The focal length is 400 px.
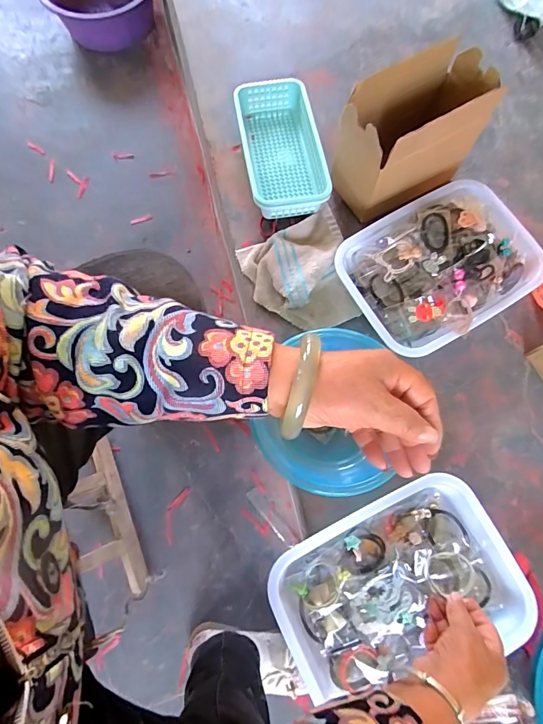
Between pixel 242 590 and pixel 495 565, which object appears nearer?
pixel 495 565

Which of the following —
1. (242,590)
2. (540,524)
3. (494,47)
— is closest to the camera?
(540,524)

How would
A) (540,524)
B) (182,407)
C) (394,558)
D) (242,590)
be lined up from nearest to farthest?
1. (182,407)
2. (394,558)
3. (540,524)
4. (242,590)

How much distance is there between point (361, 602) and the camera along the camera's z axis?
50.5 cm

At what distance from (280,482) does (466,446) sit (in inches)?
13.29

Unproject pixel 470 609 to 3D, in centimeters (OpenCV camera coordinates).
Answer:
(21.0, 26.1, 41.8)

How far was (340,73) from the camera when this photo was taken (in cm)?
78.7

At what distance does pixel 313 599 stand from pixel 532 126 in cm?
90.5

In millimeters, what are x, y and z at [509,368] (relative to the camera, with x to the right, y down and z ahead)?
(377, 10, 626)

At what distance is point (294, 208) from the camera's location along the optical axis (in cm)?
65.8

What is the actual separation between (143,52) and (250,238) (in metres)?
0.752

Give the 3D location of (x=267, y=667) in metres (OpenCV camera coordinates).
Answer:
(-0.006, 0.483, 0.624)

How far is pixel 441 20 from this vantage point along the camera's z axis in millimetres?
811

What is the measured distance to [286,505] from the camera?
2.447 ft

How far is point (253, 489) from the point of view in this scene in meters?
0.753

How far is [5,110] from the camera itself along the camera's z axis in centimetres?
103.6

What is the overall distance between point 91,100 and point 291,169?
64.9cm

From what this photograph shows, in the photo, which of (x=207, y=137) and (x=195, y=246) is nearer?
(x=207, y=137)

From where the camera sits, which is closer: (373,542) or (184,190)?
(373,542)

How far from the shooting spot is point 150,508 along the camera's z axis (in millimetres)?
746

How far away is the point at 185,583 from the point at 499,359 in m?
0.658

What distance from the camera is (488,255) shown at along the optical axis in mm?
564

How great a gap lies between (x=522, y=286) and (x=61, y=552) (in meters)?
0.649
